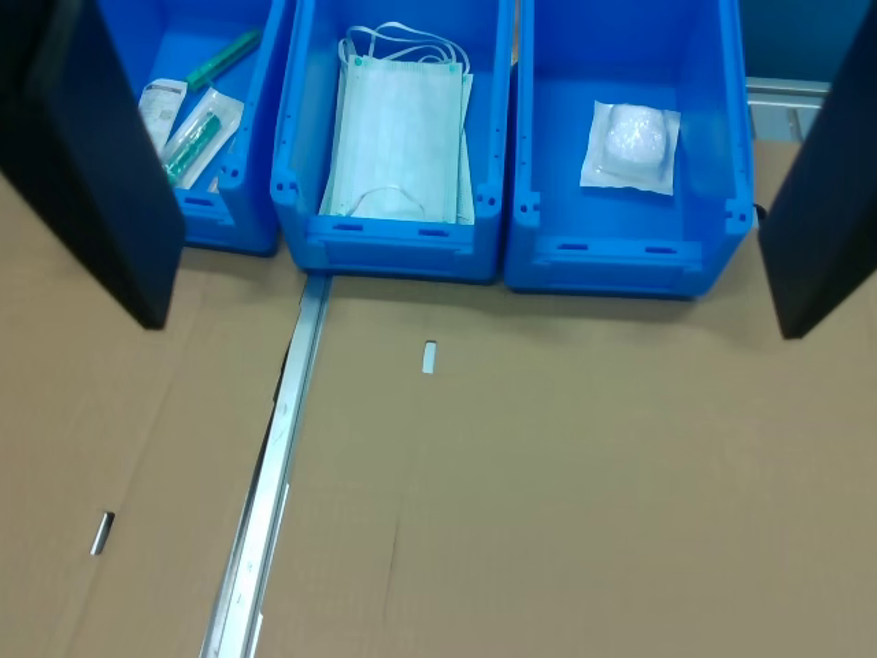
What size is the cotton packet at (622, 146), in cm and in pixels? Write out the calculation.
Physical span ~ 6.7 cm
Edge pixels: (588, 143), (674, 152)
Span in the image = sqrt((674 - 588)**2 + (152 - 143)**2) = 86 px
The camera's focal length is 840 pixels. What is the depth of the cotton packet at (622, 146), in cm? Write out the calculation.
Depth = focal length * physical span / span in the image = 840 * 6.7 / 86 = 65.4 cm
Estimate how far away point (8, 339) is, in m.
0.604
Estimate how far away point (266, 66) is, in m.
0.584
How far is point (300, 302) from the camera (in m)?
0.625
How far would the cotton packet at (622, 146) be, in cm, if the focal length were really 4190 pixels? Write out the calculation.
Depth = focal length * physical span / span in the image = 4190 * 6.7 / 86 = 326.4 cm
